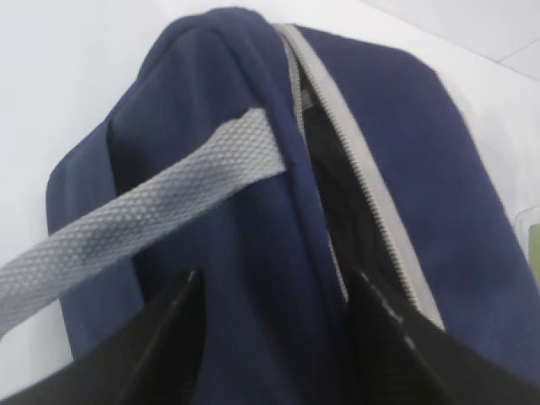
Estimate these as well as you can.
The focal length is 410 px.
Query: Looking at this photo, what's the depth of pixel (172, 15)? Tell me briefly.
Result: The distance between the lens and pixel (172, 15) is 38.0 cm.
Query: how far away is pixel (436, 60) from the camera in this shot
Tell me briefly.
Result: The camera depth at pixel (436, 60) is 61.6 cm.
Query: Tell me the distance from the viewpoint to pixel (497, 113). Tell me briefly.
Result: Pixel (497, 113) lies at roughly 67.3 cm from the camera.
